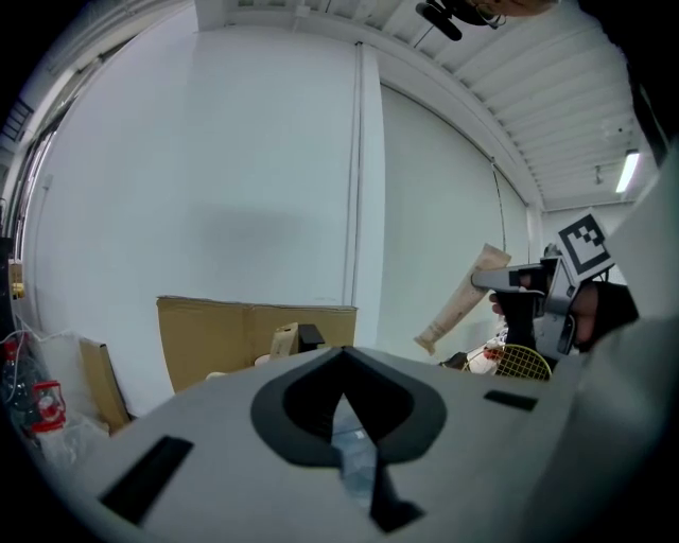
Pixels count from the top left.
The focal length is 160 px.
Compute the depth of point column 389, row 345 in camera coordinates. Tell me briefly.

Approximately 768 mm.

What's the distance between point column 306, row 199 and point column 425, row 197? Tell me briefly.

Roughly 760 mm in a straight line.

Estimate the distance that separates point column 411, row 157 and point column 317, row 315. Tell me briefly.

Looks like 1032 mm.

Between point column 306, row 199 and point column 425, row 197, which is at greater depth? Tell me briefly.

Point column 425, row 197 is deeper.

